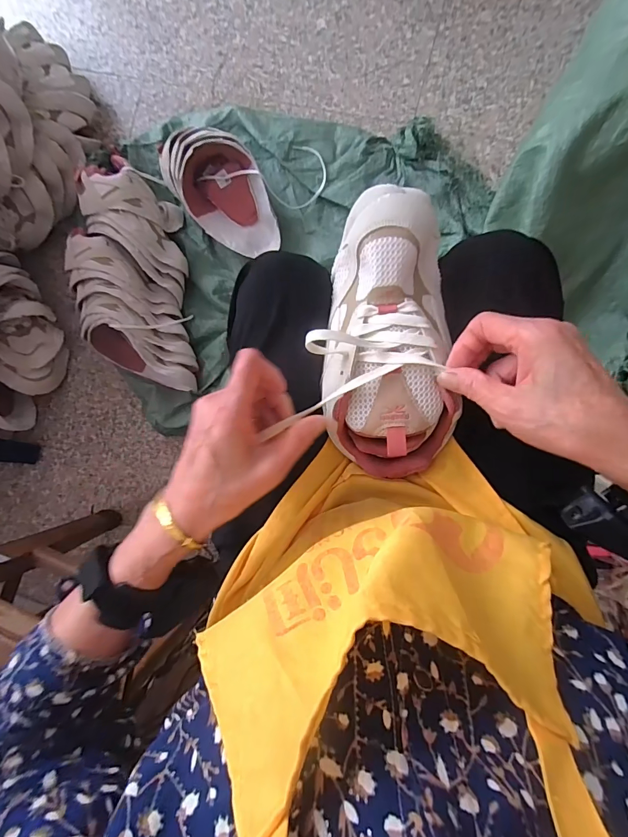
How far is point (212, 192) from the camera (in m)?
0.757
